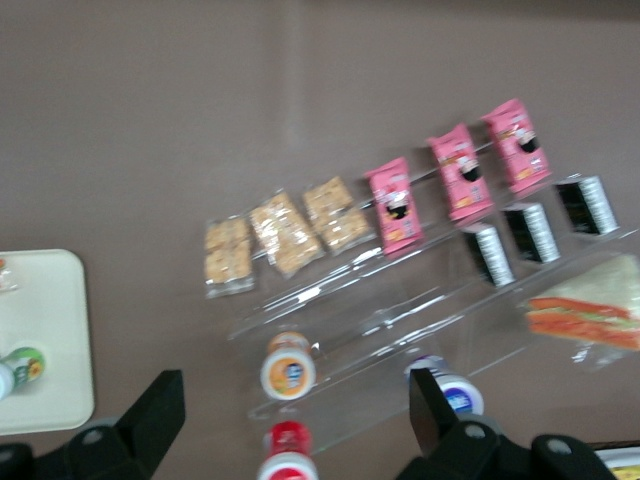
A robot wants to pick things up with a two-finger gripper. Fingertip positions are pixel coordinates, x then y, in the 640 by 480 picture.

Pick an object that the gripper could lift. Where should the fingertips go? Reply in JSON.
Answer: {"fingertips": [[365, 216], [415, 199]]}

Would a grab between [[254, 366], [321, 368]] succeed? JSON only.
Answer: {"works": true}

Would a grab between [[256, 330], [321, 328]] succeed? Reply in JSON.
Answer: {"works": false, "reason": "misses"}

